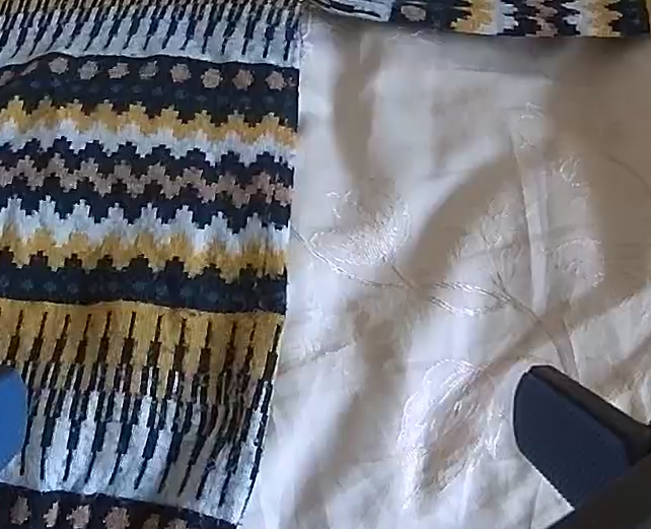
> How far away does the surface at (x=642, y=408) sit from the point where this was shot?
The camera is 316 mm from the surface at (x=642, y=408).
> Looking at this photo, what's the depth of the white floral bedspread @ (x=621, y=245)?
That's 341 mm.
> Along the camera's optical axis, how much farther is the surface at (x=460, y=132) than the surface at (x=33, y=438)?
It's 92 mm deeper.
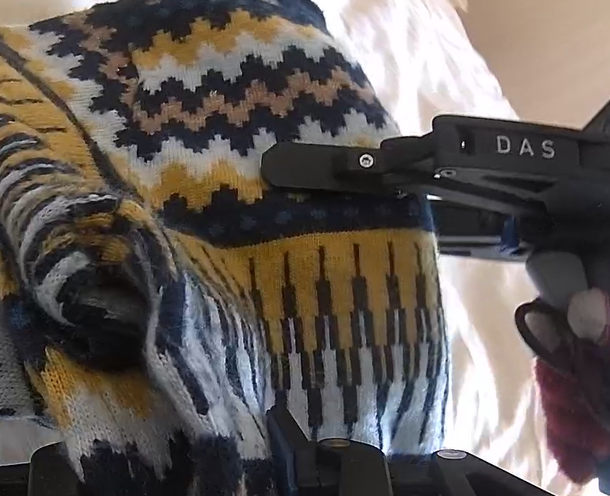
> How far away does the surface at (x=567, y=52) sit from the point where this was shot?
The camera is 2046 mm from the surface at (x=567, y=52).
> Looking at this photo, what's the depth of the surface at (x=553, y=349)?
That's 185 mm.
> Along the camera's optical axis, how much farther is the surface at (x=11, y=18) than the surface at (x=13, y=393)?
It's 74 mm deeper.
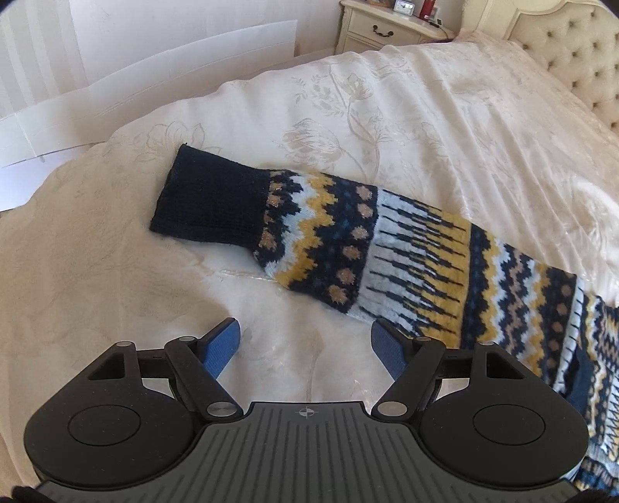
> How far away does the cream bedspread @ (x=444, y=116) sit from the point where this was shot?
The camera is 311 mm from the cream bedspread @ (x=444, y=116).
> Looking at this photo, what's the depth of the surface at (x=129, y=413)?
That's 52 mm.
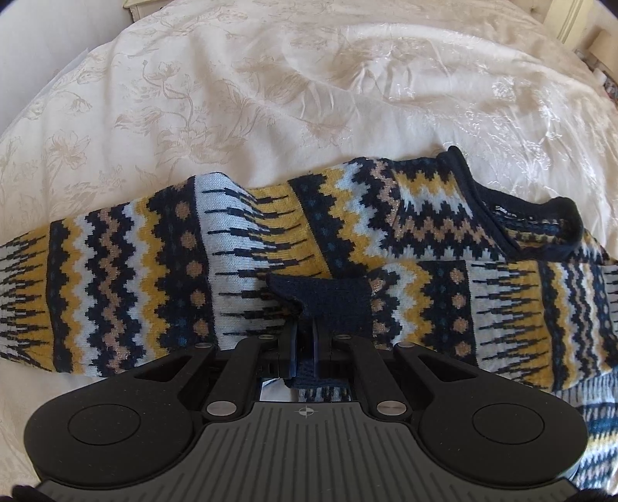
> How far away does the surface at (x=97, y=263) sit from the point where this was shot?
The camera is 162 mm from the surface at (x=97, y=263).
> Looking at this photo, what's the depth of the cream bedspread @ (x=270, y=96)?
That's 256 mm.
